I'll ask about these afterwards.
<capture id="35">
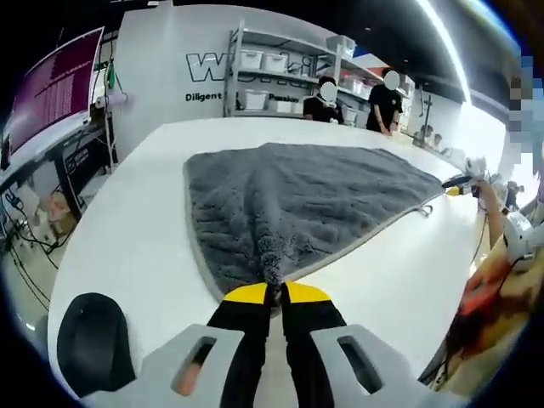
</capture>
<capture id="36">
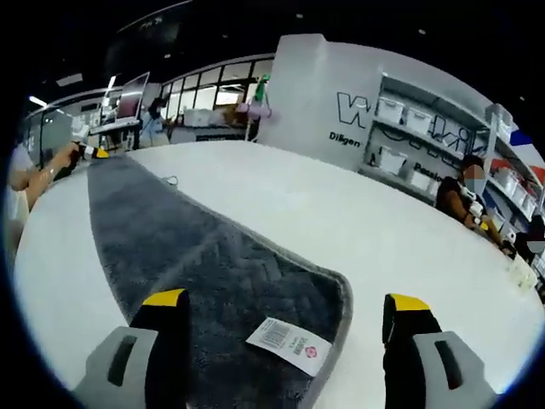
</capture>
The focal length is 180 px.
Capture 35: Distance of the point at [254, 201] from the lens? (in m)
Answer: approx. 0.208 meters
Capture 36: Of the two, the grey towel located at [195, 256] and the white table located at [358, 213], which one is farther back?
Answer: the white table
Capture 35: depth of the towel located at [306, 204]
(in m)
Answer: approx. 0.213 meters
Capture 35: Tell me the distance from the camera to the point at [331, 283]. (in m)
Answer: approx. 0.131 meters
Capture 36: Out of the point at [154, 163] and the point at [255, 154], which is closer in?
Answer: the point at [154, 163]
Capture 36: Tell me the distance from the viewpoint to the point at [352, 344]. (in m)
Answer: approx. 0.111 meters
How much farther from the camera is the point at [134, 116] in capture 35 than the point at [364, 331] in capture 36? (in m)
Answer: 1.566 meters
